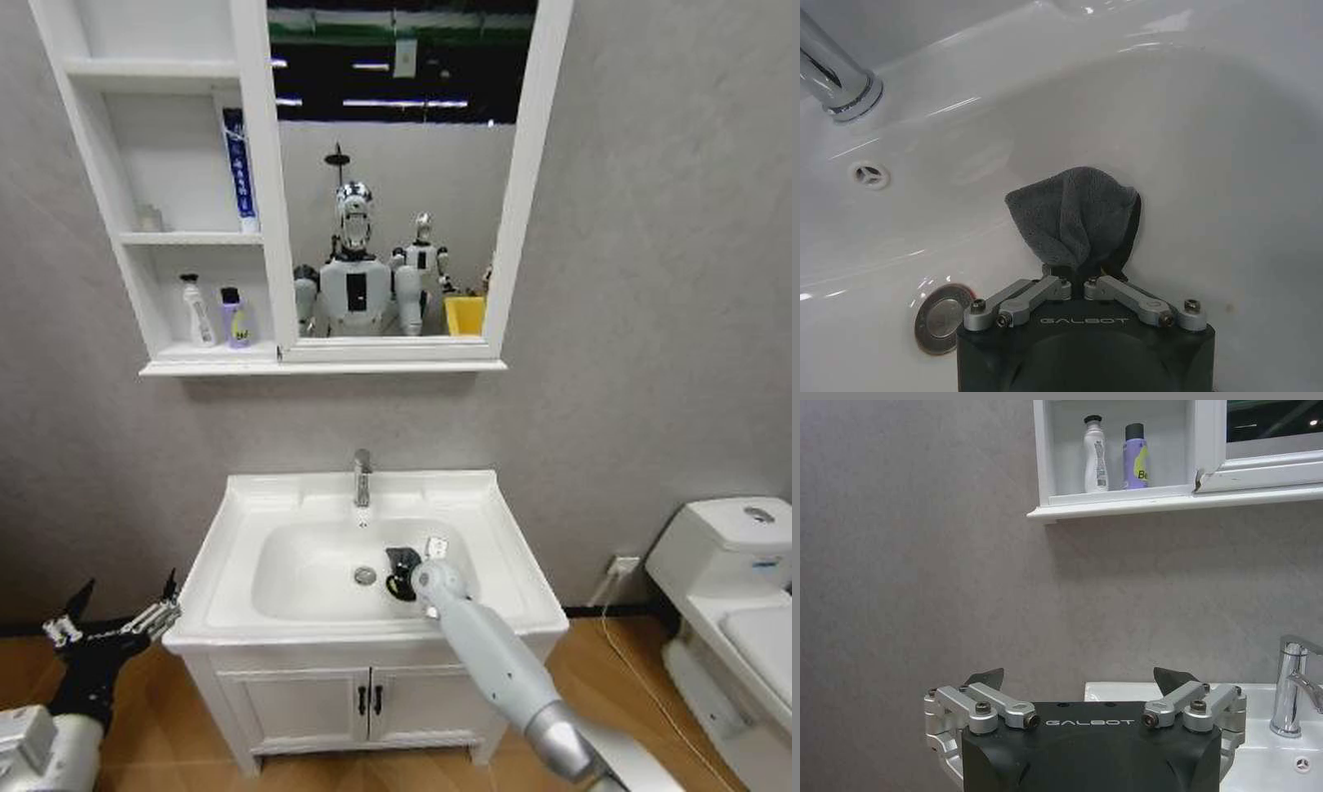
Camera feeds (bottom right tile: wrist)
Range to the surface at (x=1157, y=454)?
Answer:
63.8 centimeters
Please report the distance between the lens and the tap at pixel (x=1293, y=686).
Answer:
57.4 centimeters
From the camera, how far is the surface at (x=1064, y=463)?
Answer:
67.1 centimeters
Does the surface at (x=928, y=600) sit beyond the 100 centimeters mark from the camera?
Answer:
No
